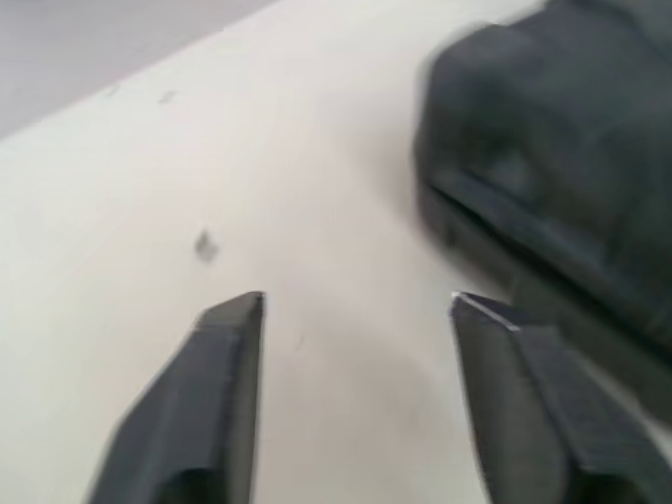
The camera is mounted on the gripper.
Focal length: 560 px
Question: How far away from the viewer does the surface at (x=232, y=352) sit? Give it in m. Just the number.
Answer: 0.072

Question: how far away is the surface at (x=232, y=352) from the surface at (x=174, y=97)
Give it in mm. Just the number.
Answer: 218

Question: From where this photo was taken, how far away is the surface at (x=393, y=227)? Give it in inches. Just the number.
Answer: 7.5

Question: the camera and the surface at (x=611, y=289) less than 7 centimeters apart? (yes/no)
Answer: No

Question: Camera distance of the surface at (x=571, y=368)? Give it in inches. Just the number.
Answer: 2.8

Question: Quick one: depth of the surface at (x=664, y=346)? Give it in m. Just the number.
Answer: 0.139

